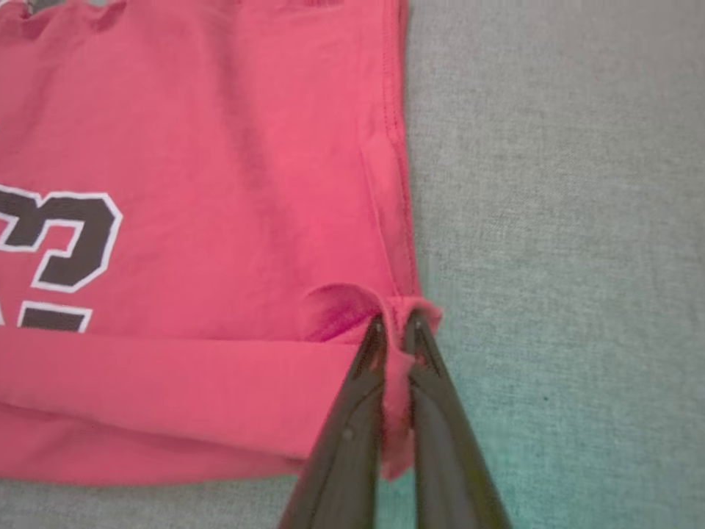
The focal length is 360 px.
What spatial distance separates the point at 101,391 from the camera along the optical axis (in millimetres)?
127

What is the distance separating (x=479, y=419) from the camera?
119mm

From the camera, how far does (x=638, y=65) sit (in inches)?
6.58

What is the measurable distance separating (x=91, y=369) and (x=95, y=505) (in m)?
0.049

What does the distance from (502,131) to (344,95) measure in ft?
0.243

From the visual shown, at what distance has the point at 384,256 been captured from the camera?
137mm

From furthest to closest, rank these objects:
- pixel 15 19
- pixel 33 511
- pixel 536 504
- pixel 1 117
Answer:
pixel 15 19 → pixel 1 117 → pixel 33 511 → pixel 536 504

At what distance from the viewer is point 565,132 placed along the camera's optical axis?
0.513 feet

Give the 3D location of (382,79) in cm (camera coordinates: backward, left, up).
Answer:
(-17.1, -1.4, 8.4)

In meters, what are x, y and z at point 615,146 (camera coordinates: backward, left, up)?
(-0.151, -0.116, 0.053)

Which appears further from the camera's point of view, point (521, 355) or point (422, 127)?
point (422, 127)

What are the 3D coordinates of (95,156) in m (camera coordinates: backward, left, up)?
(-0.178, 0.115, 0.049)

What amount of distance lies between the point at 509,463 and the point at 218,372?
10.3cm

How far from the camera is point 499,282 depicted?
13.5cm

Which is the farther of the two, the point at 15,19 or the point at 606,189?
the point at 15,19

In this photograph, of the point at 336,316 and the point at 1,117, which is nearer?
the point at 336,316

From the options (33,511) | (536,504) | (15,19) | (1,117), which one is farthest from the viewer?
(15,19)

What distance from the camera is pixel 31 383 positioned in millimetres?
133

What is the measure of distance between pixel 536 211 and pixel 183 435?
6.06 inches

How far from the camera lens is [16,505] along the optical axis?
0.133 m

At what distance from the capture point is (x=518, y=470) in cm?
11.2

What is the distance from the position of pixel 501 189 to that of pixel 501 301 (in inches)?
1.93

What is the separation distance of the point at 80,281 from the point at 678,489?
0.773ft
